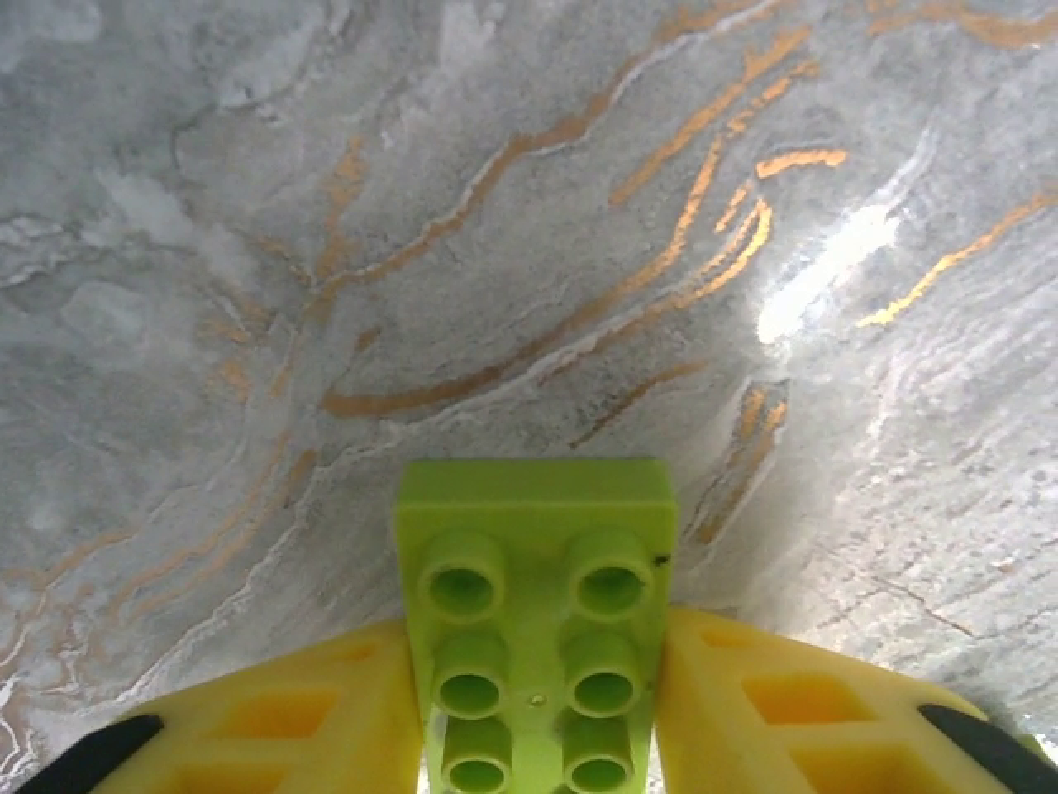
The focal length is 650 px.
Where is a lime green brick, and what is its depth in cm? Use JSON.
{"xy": [538, 561], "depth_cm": 7.2}
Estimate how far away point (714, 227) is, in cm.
6.6
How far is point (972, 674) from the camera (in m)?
0.095
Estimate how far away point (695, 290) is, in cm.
6.9
